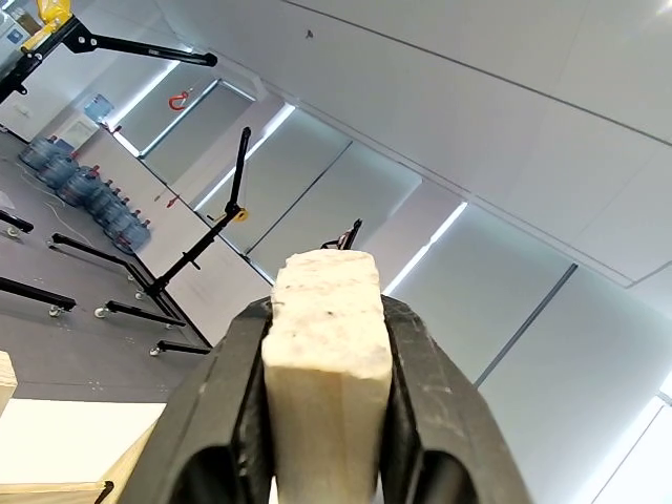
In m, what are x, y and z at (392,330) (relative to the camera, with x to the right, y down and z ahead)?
(0.012, 0.012, 0.070)

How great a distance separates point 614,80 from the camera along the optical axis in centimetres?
136.6

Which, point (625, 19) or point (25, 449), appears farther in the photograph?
point (625, 19)

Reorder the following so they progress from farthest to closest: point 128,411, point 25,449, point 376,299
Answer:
1. point 128,411
2. point 25,449
3. point 376,299

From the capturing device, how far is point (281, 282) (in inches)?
3.23

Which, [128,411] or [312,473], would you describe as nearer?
[312,473]

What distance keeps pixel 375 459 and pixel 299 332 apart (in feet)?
0.10

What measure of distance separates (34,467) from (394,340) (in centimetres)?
56.9

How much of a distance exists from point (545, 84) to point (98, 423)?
214.2cm

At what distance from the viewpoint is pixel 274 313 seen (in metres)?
0.07

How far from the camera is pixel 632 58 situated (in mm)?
1267

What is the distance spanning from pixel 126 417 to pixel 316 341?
27.85 inches

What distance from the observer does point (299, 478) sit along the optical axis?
0.07 metres

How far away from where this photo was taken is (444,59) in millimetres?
1842

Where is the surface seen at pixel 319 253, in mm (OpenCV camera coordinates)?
(-5, -7, 99)

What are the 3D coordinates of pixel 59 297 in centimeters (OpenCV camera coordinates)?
(-152.2, 12.6, 175.2)

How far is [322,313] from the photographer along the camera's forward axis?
7.1cm

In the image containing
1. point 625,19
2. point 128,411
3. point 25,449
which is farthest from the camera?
point 625,19

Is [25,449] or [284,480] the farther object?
[25,449]

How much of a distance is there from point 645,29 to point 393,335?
6.134ft

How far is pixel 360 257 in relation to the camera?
9.5 cm

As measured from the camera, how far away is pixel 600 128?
1545 millimetres
